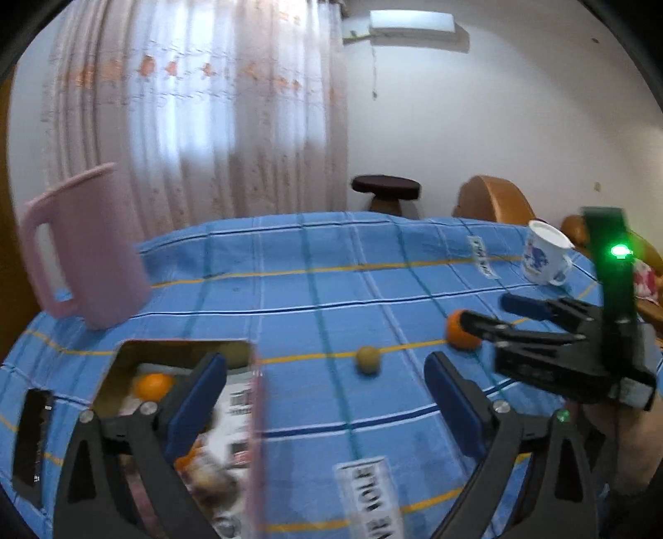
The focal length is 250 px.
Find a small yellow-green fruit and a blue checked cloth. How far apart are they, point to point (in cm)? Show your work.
Small yellow-green fruit: pixel (367, 358), depth ≈ 22.1 cm
Blue checked cloth: pixel (311, 287), depth ≈ 34.3 cm
Gap in the image plane ≈ 8.4 cm
Depth gap = 34.3 - 22.1 = 12.2 cm
Total distance = sqrt(gap in the image plane^2 + depth gap^2) = sqrt(8.4^2 + 12.2^2) = 14.8 cm
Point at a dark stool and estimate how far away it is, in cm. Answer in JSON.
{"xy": [390, 190], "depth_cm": 189.6}
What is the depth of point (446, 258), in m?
0.394
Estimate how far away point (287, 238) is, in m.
0.387
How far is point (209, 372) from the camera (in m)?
0.098
